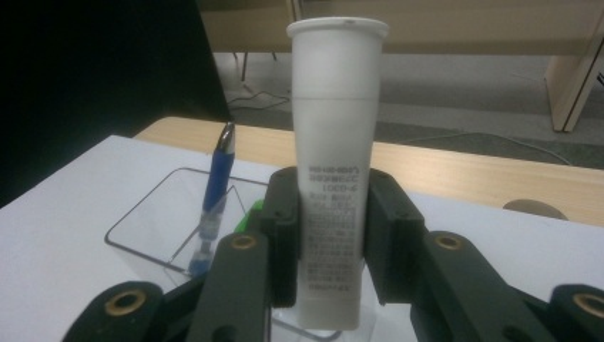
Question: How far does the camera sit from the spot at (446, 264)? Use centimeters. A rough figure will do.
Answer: 6 centimeters

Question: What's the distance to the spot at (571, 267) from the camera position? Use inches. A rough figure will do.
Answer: 8 inches

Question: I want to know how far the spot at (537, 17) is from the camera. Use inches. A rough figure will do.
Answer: 44 inches

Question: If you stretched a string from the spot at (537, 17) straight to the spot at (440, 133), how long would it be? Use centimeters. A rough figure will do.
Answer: 56 centimeters

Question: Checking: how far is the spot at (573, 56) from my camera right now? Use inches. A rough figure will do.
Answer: 51 inches

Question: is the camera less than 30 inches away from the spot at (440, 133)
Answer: no

